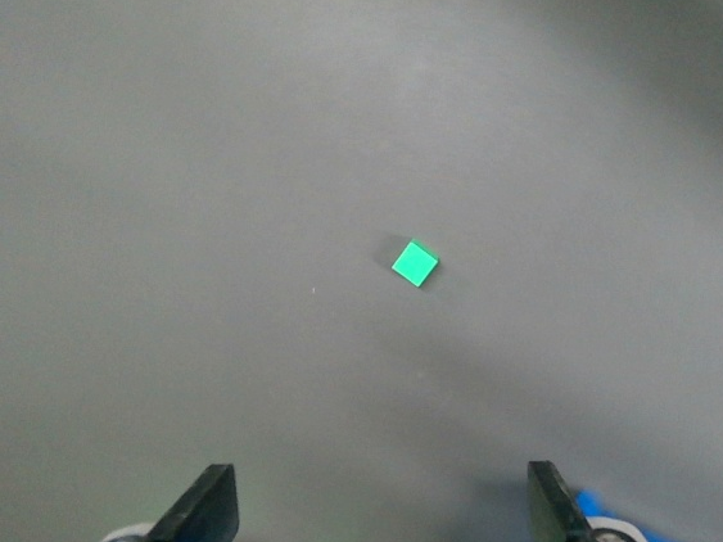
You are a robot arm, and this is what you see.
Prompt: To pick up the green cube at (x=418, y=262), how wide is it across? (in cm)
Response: 3.5 centimetres

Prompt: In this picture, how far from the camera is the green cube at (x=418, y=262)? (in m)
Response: 0.526 metres

